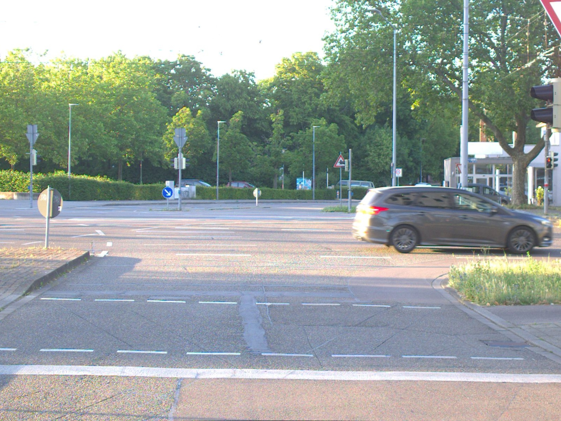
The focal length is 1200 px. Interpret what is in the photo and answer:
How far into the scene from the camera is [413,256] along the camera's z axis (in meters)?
25.7

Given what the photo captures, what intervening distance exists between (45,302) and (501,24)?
51.3 metres

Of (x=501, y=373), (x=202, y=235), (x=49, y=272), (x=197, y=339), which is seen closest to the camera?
(x=501, y=373)

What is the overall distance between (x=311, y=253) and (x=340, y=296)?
8905mm

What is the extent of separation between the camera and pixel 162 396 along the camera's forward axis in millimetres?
8933

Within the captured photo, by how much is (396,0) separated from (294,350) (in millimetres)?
56033

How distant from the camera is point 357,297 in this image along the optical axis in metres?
17.2

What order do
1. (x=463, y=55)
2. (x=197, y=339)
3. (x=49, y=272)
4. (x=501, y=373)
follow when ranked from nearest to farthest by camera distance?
(x=501, y=373), (x=197, y=339), (x=49, y=272), (x=463, y=55)

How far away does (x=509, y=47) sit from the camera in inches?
2713

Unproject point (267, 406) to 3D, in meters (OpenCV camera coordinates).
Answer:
(-0.09, 1.42, 8.78)

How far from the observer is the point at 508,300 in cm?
1661

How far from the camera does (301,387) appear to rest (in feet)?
31.5

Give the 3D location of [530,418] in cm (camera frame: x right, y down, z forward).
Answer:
(175, 145, 845)

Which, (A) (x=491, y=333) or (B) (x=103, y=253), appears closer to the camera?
(A) (x=491, y=333)

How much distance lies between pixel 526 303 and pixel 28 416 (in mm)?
9699

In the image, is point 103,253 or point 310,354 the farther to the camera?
point 103,253

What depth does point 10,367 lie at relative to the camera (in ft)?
33.6

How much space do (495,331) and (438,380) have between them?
4096 mm

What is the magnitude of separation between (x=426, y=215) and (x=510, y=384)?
1667 cm

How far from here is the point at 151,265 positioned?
22.4 m

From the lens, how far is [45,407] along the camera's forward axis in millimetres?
8458

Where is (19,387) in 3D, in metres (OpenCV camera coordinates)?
(-2.03, 1.36, 9.31)

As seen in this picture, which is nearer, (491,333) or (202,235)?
(491,333)
